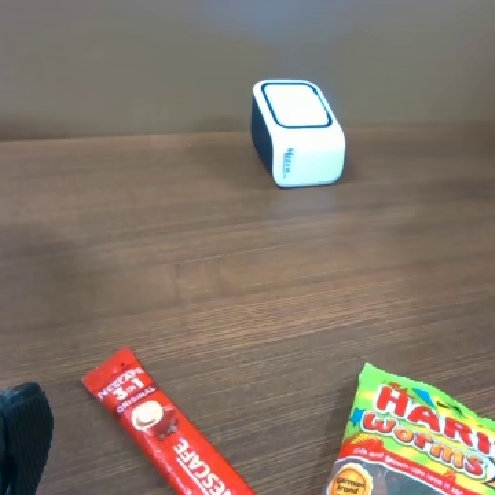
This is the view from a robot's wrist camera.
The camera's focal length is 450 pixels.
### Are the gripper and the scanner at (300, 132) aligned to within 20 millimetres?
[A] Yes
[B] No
B

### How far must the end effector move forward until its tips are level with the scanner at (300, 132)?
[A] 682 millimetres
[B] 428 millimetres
B

